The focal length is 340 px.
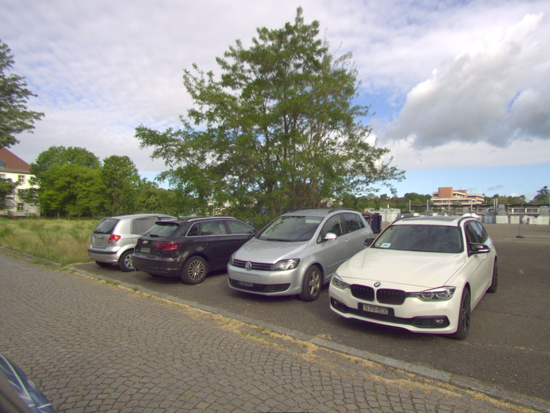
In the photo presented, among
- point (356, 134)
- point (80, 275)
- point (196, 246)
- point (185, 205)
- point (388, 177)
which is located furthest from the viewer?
point (356, 134)

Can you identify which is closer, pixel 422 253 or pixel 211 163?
pixel 422 253

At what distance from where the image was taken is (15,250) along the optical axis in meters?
14.6

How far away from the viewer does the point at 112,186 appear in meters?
60.1

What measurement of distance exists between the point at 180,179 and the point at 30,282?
5744mm

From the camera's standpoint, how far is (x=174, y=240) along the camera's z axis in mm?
7312

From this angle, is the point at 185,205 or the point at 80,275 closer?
the point at 80,275

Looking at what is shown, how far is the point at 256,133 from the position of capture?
13323 mm

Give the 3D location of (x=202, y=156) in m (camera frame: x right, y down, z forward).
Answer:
(-3.04, -2.05, 14.67)

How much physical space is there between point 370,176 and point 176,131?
33.9 feet

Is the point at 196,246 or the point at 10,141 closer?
the point at 196,246

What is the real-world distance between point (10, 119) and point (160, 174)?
59.2 meters

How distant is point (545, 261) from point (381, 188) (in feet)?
24.1

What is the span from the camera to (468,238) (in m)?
5.03

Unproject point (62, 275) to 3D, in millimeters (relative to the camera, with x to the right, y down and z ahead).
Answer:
(-5667, 1777, 9394)

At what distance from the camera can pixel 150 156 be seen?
43.8 ft

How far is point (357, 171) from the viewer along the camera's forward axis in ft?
54.7

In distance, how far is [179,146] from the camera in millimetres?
13748

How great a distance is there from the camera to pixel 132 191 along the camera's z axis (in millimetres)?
59167

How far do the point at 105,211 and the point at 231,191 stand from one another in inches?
2209

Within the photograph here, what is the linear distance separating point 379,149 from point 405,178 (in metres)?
2.59

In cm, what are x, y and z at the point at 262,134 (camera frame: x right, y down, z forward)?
(-47, -270, 1319)

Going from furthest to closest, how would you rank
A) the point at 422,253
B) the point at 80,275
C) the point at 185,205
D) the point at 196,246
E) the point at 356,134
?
the point at 356,134
the point at 185,205
the point at 80,275
the point at 196,246
the point at 422,253
